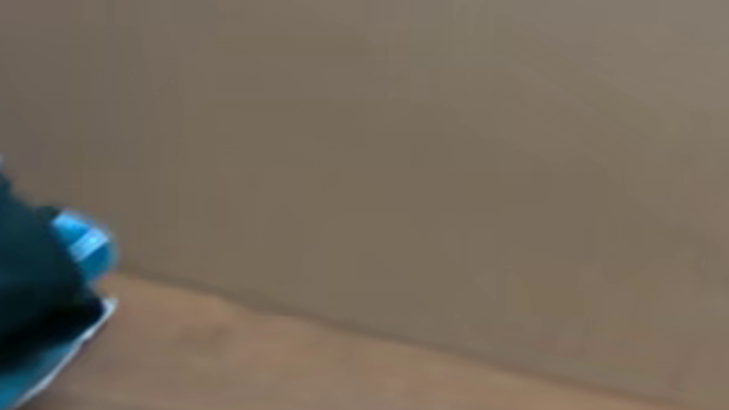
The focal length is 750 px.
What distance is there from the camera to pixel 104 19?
602 mm

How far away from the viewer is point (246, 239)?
660mm

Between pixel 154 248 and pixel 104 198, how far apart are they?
0.180 feet

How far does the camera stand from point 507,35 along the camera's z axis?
1.905 ft

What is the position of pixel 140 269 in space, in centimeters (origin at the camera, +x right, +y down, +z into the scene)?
(-18.5, 5.7, 67.7)

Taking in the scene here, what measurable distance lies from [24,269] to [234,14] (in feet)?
0.869

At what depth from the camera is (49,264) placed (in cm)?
41.1

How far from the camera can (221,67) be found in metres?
0.608

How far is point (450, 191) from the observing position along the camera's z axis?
2.071 ft

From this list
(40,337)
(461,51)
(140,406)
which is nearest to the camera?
(40,337)

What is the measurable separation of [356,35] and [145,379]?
294mm

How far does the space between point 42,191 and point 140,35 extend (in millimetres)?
155

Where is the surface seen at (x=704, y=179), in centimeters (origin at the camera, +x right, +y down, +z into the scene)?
(29.3, -2.4, 61.0)

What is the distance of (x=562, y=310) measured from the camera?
66.5cm

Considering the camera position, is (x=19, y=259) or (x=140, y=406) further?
(x=140, y=406)

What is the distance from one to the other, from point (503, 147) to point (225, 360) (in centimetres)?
27.7

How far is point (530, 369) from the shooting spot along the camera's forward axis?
0.692m

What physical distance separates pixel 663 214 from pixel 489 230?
0.508ft

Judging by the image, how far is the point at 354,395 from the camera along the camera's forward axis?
59.3 centimetres

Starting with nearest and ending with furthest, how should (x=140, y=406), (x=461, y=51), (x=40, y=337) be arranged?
(x=40, y=337) < (x=140, y=406) < (x=461, y=51)

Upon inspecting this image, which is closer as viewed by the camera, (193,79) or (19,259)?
(19,259)

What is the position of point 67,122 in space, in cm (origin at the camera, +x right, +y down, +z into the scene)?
(-22.1, -6.0, 63.3)

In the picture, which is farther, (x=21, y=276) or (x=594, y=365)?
(x=594, y=365)
